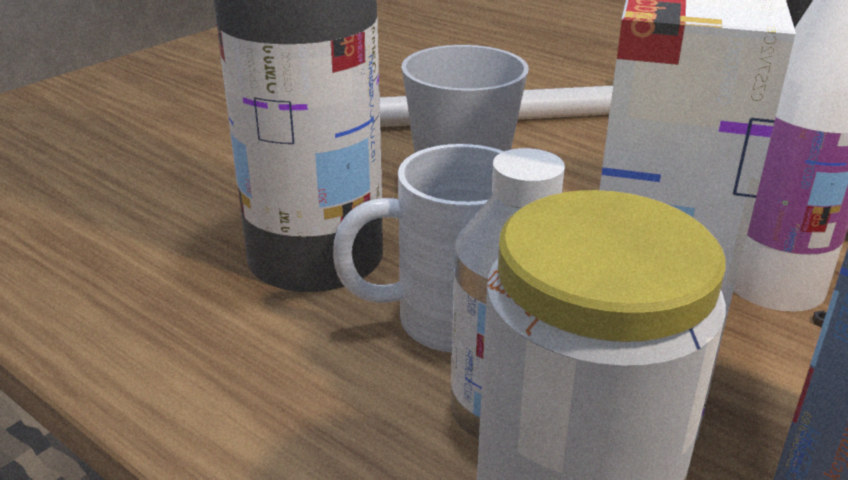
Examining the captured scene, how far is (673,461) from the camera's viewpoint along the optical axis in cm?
29.7

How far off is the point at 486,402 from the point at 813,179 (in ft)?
0.818

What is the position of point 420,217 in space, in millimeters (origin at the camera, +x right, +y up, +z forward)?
(-2, 11, 429)

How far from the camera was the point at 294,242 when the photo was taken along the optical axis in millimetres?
494

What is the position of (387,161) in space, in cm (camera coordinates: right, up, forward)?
(-2.9, 6.1, 66.2)

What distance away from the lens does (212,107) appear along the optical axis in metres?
0.750

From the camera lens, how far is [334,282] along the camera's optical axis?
0.513 meters

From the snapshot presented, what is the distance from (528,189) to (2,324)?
0.324 metres

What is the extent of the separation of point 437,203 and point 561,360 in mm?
164

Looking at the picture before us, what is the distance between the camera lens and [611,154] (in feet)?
1.130

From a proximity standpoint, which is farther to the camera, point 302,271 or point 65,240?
point 65,240

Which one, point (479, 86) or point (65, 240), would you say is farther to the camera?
point (479, 86)

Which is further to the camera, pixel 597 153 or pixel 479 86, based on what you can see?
pixel 597 153

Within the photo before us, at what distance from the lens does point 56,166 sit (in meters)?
0.652

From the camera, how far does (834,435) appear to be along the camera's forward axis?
332 millimetres

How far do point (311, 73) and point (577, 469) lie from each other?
25.0 cm

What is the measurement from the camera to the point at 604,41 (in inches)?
35.59
